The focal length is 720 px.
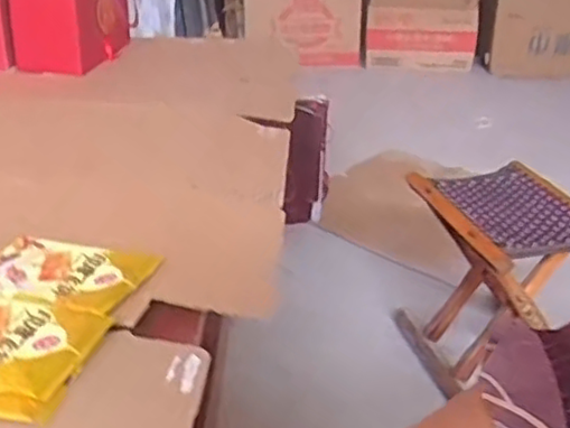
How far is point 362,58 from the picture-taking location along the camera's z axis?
2855mm

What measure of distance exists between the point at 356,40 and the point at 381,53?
0.360 feet

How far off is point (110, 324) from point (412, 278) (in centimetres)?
101.8

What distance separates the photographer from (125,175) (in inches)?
34.32

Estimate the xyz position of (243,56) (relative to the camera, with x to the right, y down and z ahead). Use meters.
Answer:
(-0.090, -0.344, 1.558)

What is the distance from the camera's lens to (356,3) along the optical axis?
8.952 ft

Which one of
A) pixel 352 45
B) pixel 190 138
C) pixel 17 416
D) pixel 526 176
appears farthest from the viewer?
pixel 352 45

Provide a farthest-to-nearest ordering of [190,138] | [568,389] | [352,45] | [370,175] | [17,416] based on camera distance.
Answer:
1. [352,45]
2. [370,175]
3. [190,138]
4. [17,416]
5. [568,389]

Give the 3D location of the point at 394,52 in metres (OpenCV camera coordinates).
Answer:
(0.431, -0.636, 2.779)

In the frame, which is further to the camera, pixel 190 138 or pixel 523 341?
pixel 190 138

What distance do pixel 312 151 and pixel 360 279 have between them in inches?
11.69

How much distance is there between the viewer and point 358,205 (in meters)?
2.01

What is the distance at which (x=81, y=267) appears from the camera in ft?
2.24

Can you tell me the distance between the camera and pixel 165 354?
59.0 cm

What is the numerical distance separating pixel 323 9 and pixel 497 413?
2557mm

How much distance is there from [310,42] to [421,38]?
444 mm

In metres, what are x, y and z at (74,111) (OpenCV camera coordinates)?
(-0.298, -0.146, 1.027)

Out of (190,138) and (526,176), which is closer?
(190,138)

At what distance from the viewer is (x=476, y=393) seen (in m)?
0.35

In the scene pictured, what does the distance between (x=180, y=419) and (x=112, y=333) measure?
11.4cm

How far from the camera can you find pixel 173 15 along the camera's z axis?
2.62 metres

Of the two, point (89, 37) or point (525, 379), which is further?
point (89, 37)

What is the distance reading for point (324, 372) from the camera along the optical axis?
4.233ft
